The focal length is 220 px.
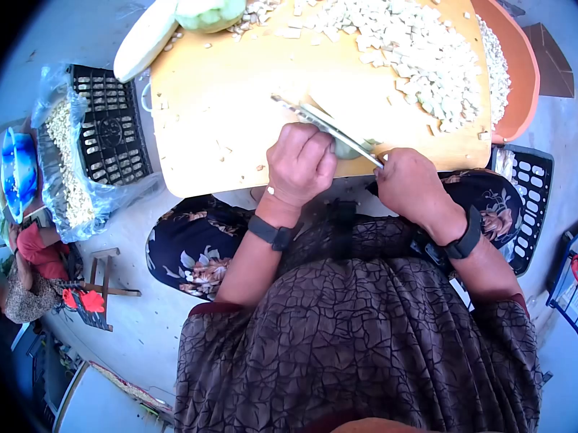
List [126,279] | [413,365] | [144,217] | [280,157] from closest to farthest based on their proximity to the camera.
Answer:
[413,365], [280,157], [144,217], [126,279]

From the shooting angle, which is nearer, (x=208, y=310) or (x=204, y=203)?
(x=208, y=310)

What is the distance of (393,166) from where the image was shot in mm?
217

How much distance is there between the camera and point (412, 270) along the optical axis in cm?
22.6

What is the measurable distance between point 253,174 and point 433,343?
31.7cm

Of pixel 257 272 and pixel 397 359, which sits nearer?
pixel 397 359

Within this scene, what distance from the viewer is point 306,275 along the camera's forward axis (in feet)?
0.833

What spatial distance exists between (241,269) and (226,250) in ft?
0.178

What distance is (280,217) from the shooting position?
29.4cm

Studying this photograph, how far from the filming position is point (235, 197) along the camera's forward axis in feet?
2.206

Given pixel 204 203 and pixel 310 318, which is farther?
pixel 204 203

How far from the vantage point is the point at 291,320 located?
0.678ft

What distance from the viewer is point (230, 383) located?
160mm

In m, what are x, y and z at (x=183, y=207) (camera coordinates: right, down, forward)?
(-0.197, -0.016, 0.381)

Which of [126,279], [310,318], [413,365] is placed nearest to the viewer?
[413,365]

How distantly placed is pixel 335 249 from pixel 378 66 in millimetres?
284

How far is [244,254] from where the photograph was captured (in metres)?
0.304

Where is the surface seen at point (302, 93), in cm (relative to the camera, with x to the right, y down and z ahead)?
(1.5, -17.4, 28.0)

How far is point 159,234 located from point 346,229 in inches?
11.24

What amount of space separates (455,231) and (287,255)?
0.814 ft

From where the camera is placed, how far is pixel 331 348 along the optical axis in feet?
0.569

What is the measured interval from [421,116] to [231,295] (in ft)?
1.274

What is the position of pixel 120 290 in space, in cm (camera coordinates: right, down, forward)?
(-89.6, 37.3, 86.0)
